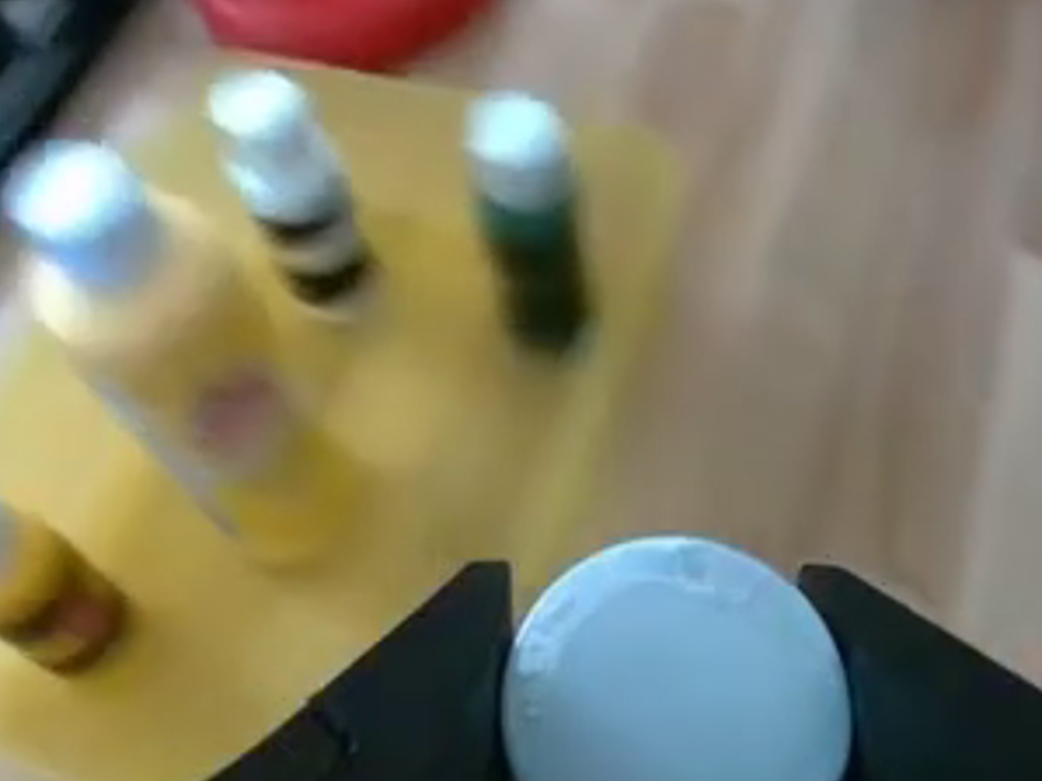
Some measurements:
Question: If someone blew on the small yellow bottle near (33, 590) from the side facing away from the middle of the photo, which way would it drift in the image, left or right?
Answer: right

Question: If someone viewed this photo upside down, would the small yellow bottle near (33, 590) look lower than the big yellow bottle near (141, 291) to them?
Answer: no

